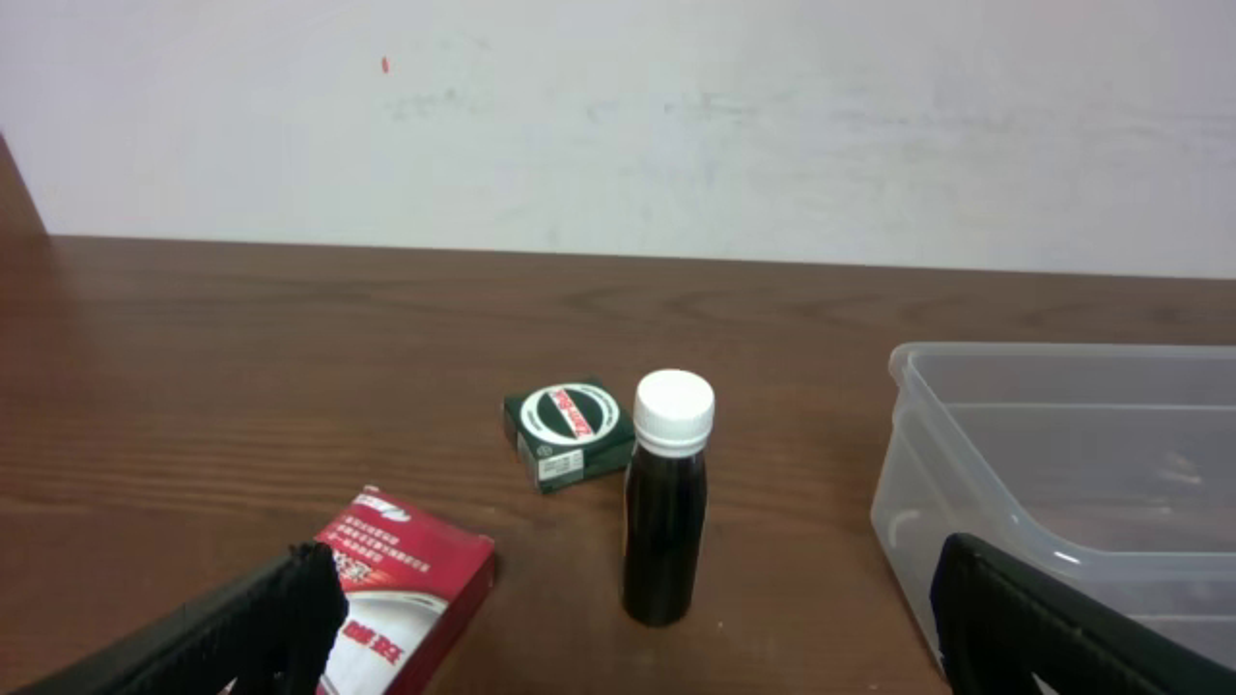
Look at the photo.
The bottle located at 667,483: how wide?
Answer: 1.3 inches
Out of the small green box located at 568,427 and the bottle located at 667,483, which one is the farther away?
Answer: the small green box
